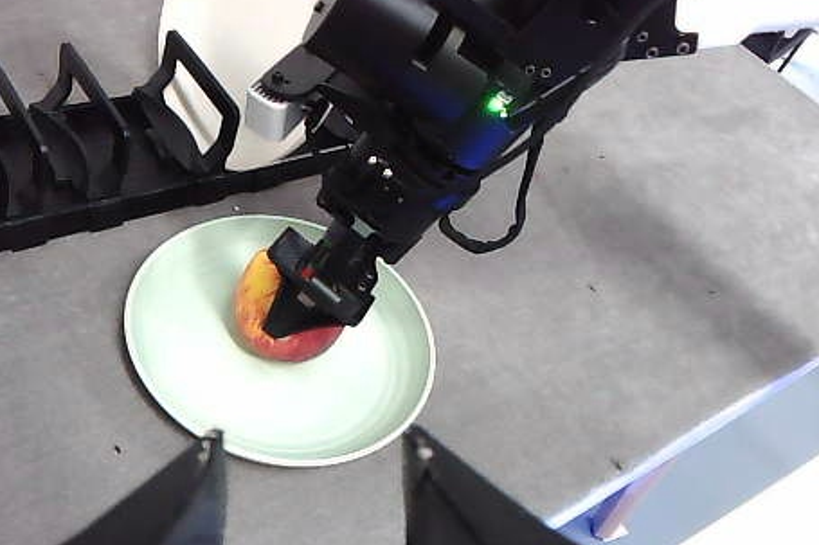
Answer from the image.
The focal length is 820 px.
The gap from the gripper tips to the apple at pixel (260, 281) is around 0.354 metres.
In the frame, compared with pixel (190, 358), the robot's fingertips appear lower.
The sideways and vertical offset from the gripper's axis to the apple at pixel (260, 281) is 0.033 metres to the left and 0.093 metres down.
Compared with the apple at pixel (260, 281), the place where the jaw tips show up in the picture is lower.
